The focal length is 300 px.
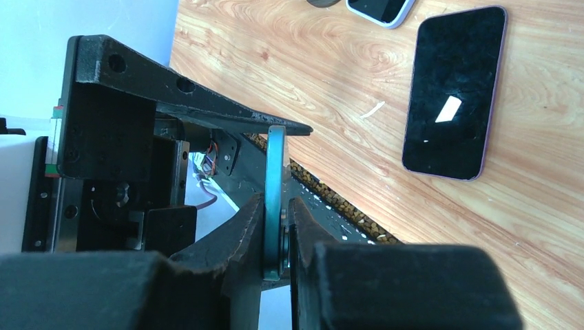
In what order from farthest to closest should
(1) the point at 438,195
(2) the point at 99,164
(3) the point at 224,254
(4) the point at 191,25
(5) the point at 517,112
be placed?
(4) the point at 191,25
(1) the point at 438,195
(5) the point at 517,112
(2) the point at 99,164
(3) the point at 224,254

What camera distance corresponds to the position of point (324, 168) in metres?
0.38

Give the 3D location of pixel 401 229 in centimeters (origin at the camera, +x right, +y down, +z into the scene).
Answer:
(12.0, 7.1, 31.4)

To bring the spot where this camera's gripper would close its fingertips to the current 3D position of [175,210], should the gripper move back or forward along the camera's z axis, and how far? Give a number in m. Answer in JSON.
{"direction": "forward", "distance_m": 0.036}

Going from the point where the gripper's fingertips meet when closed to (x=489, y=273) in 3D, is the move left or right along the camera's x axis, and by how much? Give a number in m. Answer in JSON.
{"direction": "right", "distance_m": 0.029}

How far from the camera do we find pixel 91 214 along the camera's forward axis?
0.476 ft

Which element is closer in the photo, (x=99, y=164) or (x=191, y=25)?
(x=99, y=164)

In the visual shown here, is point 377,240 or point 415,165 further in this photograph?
point 377,240

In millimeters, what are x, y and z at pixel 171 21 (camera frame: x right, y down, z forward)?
(-286, -346, 716)

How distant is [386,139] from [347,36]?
0.433 feet

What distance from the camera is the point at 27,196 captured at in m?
0.13

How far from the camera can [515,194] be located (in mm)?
241

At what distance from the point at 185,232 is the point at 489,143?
0.26 meters

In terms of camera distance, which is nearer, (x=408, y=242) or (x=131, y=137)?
(x=131, y=137)

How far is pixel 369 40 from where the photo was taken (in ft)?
1.07

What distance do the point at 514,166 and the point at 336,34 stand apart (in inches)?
9.29

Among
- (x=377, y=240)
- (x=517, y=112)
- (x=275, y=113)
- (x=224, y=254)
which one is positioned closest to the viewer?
(x=224, y=254)

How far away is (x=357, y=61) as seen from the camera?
0.34 m

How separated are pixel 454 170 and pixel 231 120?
0.21m

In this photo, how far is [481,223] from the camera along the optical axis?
260 mm

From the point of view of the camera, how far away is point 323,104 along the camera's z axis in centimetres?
37.8

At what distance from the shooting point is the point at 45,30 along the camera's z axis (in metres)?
0.58

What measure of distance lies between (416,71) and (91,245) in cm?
29.1

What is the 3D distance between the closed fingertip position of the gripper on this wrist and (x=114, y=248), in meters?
0.09

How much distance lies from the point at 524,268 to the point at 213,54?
0.55 m

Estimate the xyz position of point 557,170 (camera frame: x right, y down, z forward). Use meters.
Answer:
(0.203, 0.006, 0.222)

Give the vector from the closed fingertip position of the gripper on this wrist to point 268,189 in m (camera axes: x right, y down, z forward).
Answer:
(-0.003, -0.007, -0.023)
